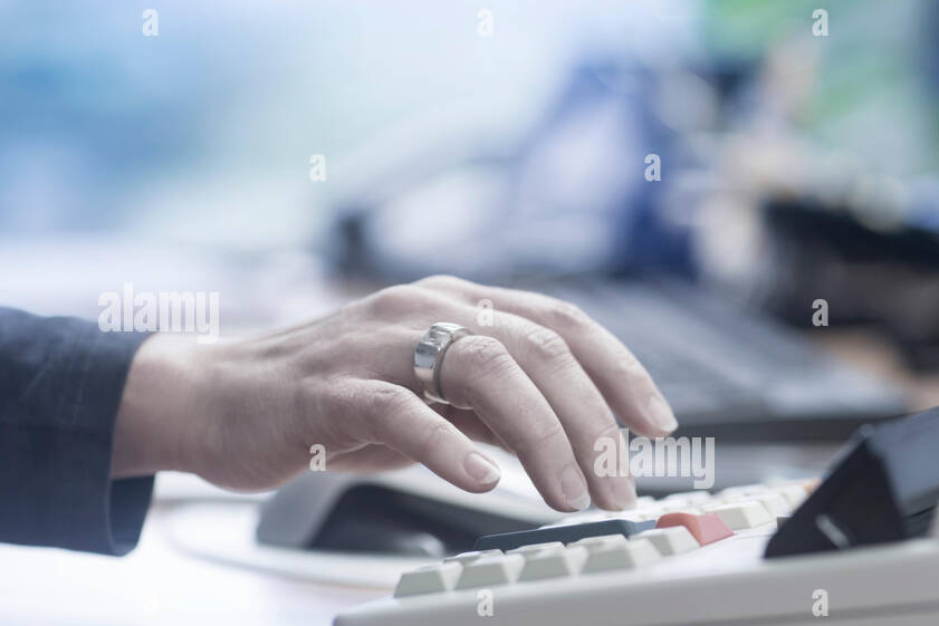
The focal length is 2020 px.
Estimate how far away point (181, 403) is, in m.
0.65
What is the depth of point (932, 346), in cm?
107.4
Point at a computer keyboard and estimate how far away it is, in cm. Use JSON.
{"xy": [730, 363], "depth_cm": 91.1}
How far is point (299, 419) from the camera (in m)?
0.63
